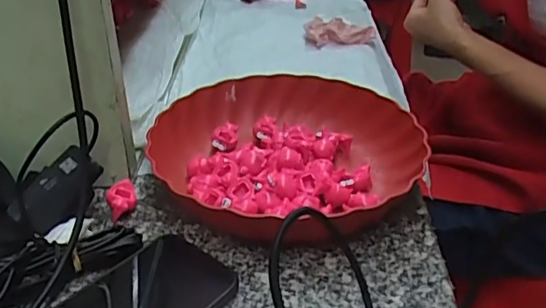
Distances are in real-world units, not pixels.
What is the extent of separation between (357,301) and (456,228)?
386 mm

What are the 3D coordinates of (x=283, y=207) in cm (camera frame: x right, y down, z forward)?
(0.8, 4.3, 46.0)

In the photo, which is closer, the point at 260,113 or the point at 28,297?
the point at 28,297

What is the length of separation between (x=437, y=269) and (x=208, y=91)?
0.306m

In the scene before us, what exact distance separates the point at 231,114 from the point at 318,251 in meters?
0.231

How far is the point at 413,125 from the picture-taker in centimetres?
54.0

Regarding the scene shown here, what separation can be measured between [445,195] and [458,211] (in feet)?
0.089

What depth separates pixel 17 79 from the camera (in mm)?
471

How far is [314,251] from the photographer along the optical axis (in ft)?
1.478

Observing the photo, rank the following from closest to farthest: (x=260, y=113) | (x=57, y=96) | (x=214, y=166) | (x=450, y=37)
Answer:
(x=57, y=96), (x=214, y=166), (x=260, y=113), (x=450, y=37)

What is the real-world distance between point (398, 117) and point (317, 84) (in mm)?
108

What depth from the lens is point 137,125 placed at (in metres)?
0.578

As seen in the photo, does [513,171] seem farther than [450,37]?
No

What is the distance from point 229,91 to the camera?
24.53 inches

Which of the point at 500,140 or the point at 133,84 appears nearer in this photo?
the point at 133,84

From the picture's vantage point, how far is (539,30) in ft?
2.235

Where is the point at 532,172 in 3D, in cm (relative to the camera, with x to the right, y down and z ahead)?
(33.6, 2.4, 72.7)

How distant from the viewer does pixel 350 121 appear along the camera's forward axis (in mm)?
584

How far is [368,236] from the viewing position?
0.470m

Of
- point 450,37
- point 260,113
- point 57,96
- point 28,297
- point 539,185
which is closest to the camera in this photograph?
point 28,297

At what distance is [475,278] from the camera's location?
75.6 cm

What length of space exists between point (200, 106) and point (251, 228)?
0.211 metres

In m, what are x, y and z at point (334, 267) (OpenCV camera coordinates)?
(0.048, 0.088, 0.438)
